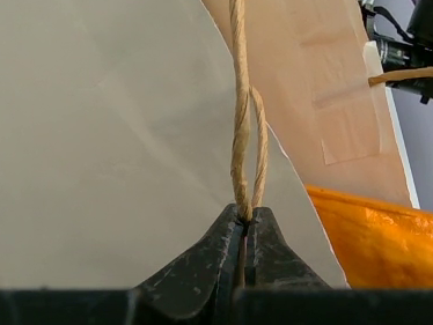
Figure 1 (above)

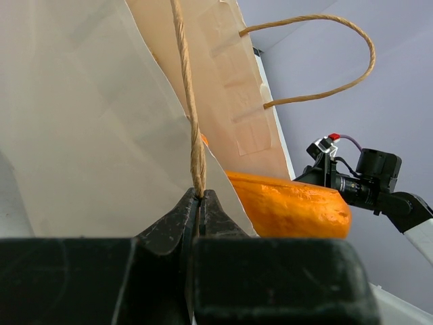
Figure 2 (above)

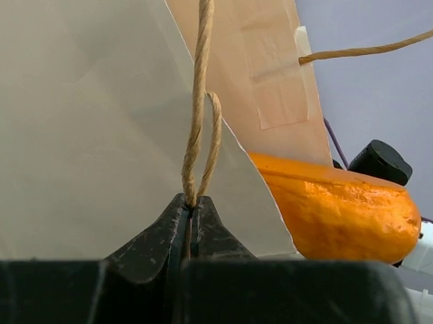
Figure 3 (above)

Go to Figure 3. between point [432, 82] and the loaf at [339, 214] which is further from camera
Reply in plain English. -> Comparing point [432, 82] with the loaf at [339, 214], the object at greater depth is point [432, 82].
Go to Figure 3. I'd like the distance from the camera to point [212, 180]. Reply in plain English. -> From where the picture was taken, point [212, 180] is about 16.3 cm away.
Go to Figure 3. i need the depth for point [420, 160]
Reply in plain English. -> Measured from the camera, point [420, 160] is 78.4 cm away.
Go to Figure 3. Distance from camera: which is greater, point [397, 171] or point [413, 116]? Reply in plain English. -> When point [397, 171] and point [413, 116] are compared by camera distance, the farther is point [413, 116].
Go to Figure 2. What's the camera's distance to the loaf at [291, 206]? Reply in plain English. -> The depth of the loaf at [291, 206] is 17.4 cm.
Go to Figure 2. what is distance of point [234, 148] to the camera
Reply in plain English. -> The distance between the lens and point [234, 148] is 25.5 cm.
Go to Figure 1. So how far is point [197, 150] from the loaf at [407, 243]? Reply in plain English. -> As the crow flies, point [197, 150] to the loaf at [407, 243] is 9.0 cm.
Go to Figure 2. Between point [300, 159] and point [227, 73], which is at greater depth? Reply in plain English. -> From the camera's viewpoint, the farther of point [300, 159] and point [227, 73] is point [300, 159].
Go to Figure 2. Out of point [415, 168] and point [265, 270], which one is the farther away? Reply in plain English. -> Looking at point [415, 168] and point [265, 270], the one further back is point [415, 168].
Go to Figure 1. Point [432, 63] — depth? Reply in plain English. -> Point [432, 63] sits 50.8 cm from the camera.
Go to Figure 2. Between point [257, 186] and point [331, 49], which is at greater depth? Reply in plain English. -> From the camera's viewpoint, the farther of point [257, 186] and point [331, 49] is point [331, 49].
